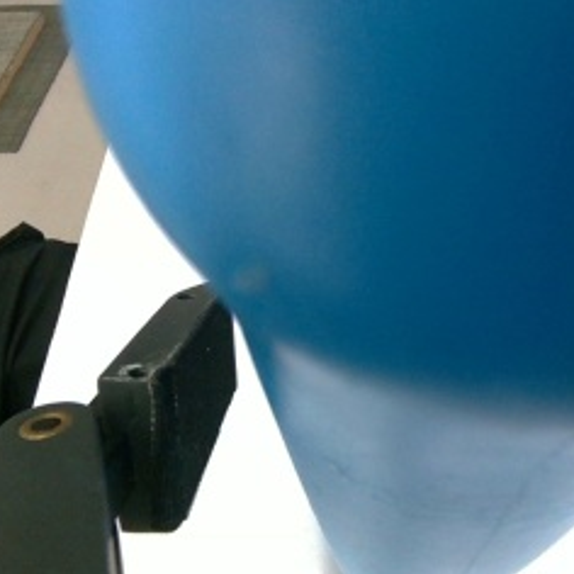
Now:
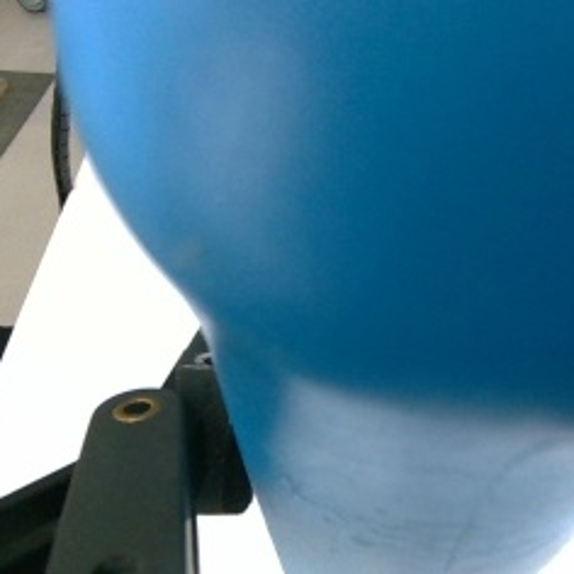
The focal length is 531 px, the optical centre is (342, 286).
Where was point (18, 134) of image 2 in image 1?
[60, 71]
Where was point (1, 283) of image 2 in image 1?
[59, 224]
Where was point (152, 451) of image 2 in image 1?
on the gripper
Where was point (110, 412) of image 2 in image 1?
on the gripper
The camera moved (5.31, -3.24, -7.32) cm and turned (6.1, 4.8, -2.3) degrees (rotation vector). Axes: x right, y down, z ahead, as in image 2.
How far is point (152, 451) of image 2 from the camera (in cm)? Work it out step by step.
Same point in image 1: it moves with the camera, so can't triangulate
Depth by eye ≈ 6.6 cm
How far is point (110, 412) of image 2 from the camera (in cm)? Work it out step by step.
Same point in image 1: it moves with the camera, so can't triangulate
Depth by eye ≈ 7.4 cm
